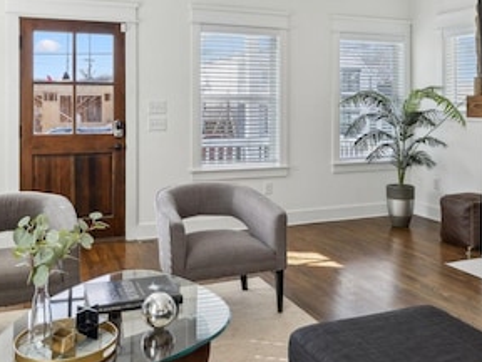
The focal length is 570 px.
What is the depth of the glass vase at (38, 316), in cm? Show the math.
Edge pixels: (40, 286), (40, 348)
Real span: about 21.2 cm
Span in the image = 348 - 286 = 62 px
Distance from the camera = focal length * real span / span in the image = 570 * 21.2 / 62 = 194.9 cm
